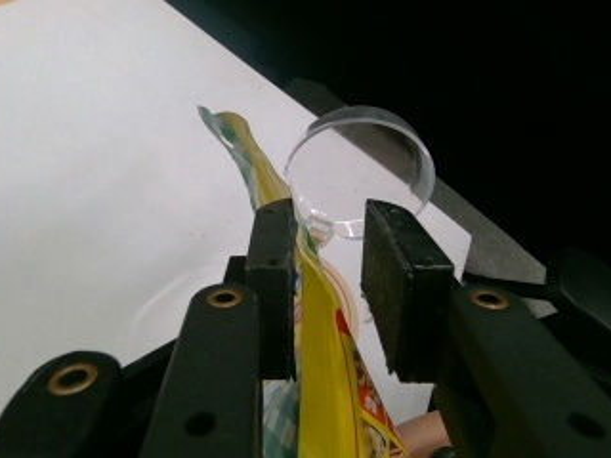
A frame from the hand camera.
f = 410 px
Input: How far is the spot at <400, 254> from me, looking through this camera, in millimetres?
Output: 81 millimetres
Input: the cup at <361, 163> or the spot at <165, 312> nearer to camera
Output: The cup at <361, 163>
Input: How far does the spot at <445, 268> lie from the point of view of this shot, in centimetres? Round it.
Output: 8 centimetres
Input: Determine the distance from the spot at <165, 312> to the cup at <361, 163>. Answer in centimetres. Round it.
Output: 17 centimetres
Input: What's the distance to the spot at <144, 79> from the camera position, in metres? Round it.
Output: 0.38 metres
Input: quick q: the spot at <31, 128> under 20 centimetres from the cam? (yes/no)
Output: No
